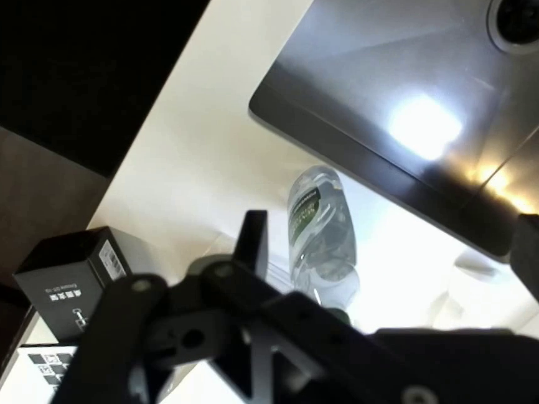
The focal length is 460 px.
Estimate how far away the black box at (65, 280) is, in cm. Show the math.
Physical size: about 12.0 cm
Edges: (38, 313), (109, 229)
Size in pixels = sqrt((109 - 38)^2 + (313 - 229)^2) = 110 px
Distance from the camera = focal length * physical size / size in pixels = 460 * 12.0 / 110 = 50.2 cm
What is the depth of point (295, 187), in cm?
51.6
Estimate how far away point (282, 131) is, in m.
0.505
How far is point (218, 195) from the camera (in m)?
0.533
